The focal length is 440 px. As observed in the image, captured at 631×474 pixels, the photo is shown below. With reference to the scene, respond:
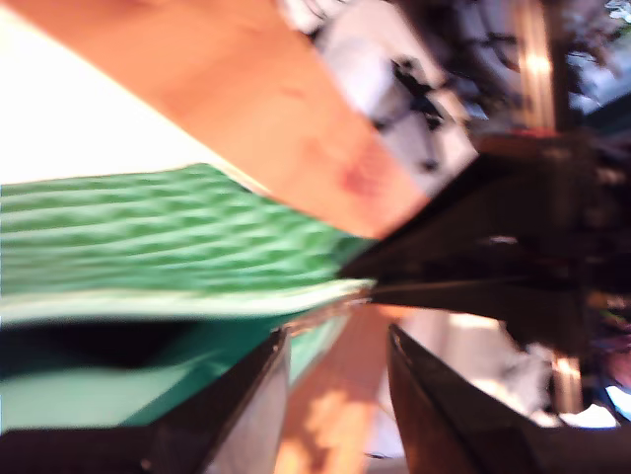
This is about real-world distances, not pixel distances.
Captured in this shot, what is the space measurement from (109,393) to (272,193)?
189 millimetres

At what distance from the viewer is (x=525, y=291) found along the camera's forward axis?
0.157 meters

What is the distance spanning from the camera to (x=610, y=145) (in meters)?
0.154

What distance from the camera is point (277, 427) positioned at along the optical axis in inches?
4.50

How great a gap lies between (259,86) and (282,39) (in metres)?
0.076

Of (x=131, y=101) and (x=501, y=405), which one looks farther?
(x=131, y=101)

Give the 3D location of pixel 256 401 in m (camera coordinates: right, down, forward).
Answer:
(-0.014, 0.034, 0.095)

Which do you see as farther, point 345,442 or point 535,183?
point 345,442

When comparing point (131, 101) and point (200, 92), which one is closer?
point (131, 101)

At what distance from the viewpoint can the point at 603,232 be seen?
0.150 meters

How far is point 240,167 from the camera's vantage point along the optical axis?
32.0cm

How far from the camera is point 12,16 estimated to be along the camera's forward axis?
23.8 cm

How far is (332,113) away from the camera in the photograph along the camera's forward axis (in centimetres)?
43.2

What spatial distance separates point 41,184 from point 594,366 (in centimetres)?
25.9

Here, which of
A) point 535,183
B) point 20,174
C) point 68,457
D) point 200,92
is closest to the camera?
point 68,457

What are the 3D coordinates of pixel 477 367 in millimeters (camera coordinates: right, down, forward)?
(156, 126, 449)

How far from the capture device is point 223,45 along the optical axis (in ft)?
1.154

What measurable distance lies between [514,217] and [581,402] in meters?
0.098

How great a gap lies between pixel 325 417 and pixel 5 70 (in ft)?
0.886

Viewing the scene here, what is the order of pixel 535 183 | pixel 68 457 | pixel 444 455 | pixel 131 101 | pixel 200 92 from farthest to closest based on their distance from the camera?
pixel 200 92 > pixel 131 101 > pixel 535 183 > pixel 444 455 > pixel 68 457

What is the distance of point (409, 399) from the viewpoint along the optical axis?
10.6 cm

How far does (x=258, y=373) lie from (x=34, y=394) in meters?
0.107

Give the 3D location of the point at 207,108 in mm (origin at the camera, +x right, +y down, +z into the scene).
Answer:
(-81, -95, 317)
